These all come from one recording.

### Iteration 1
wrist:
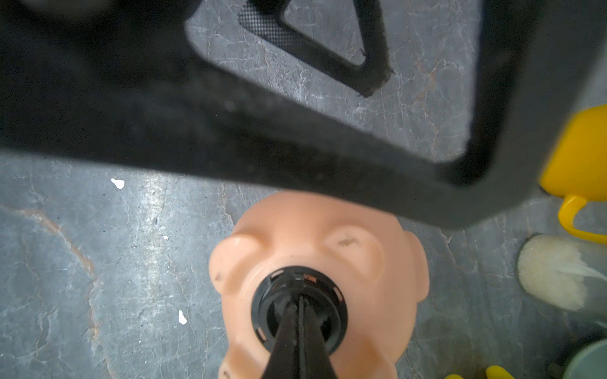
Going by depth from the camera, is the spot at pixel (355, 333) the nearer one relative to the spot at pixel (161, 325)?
Yes.
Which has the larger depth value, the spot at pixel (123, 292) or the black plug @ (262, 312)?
It would be the spot at pixel (123, 292).
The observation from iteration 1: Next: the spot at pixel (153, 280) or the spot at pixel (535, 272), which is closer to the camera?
That's the spot at pixel (153, 280).

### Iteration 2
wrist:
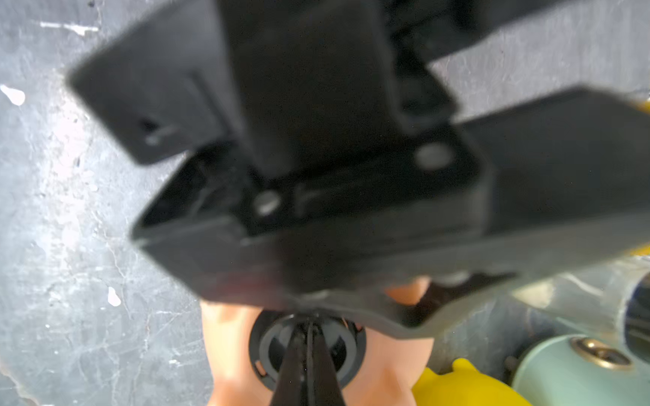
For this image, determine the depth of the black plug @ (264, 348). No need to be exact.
About 9 centimetres from the camera.
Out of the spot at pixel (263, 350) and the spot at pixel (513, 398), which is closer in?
The nearer one is the spot at pixel (263, 350).
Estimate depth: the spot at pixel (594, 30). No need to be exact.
27 centimetres.
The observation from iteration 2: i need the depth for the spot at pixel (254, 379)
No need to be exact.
I'd estimate 9 centimetres.

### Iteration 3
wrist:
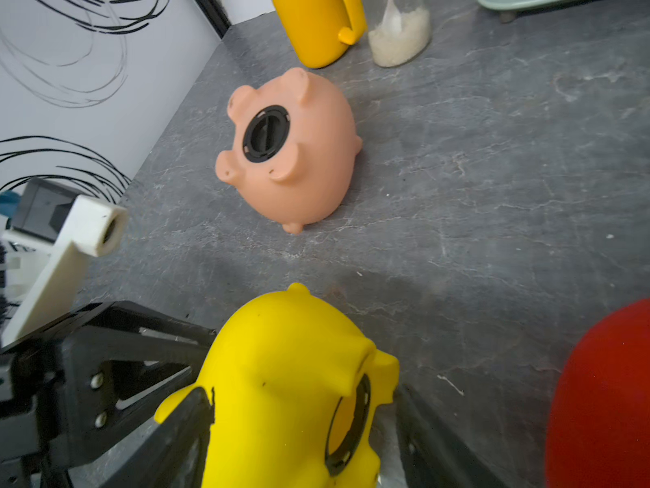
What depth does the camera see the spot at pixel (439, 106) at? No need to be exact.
Somewhere near 26 centimetres.
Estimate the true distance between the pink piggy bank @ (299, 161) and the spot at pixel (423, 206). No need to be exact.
I get 11 centimetres.
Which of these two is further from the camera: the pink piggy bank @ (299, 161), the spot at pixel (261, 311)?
The pink piggy bank @ (299, 161).
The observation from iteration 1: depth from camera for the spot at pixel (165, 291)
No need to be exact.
Roughly 18 centimetres.

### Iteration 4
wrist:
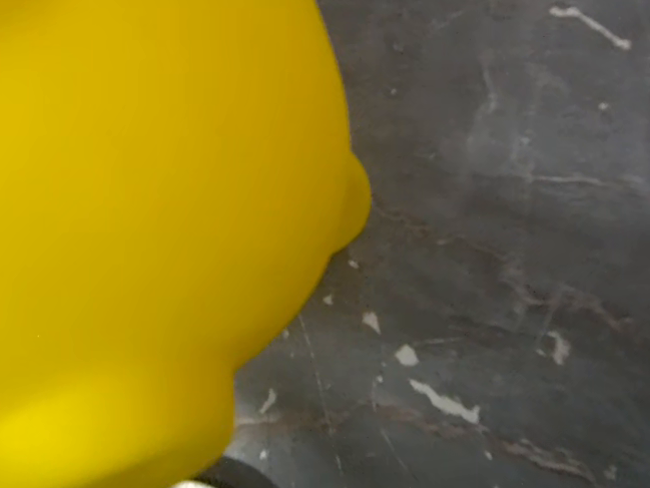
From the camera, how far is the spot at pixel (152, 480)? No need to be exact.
It's 8 centimetres away.

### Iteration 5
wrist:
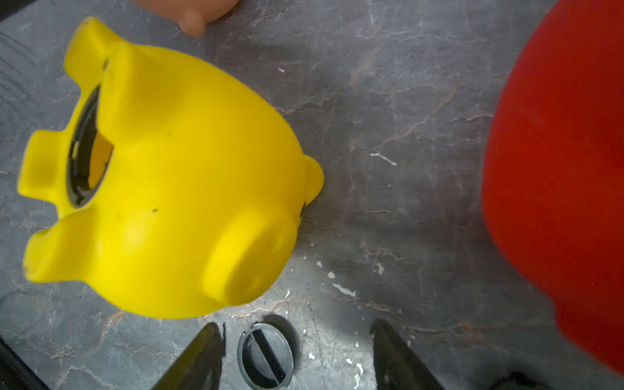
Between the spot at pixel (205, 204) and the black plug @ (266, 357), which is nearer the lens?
It's the spot at pixel (205, 204).

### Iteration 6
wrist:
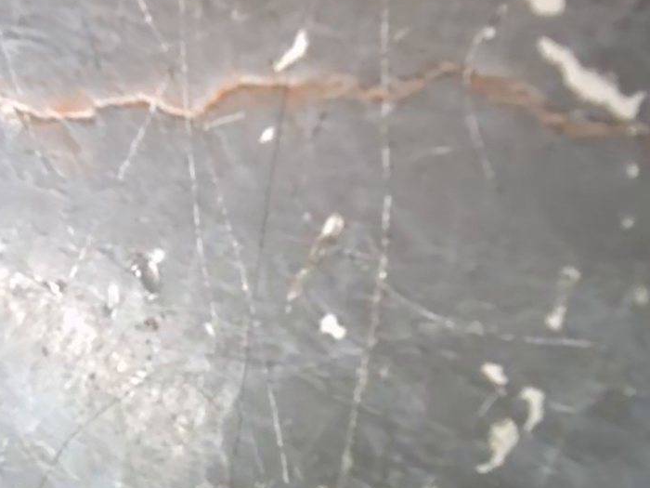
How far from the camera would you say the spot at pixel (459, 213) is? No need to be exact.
Its depth is about 9 centimetres.
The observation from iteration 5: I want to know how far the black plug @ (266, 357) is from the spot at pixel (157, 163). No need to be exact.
Approximately 13 centimetres.
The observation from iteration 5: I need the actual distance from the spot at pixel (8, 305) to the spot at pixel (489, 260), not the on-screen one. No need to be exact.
That's roughly 43 centimetres.
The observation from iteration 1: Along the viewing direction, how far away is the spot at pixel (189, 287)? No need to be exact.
It's roughly 18 centimetres from the lens.
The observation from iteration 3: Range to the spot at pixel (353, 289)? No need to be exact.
22 centimetres, roughly.
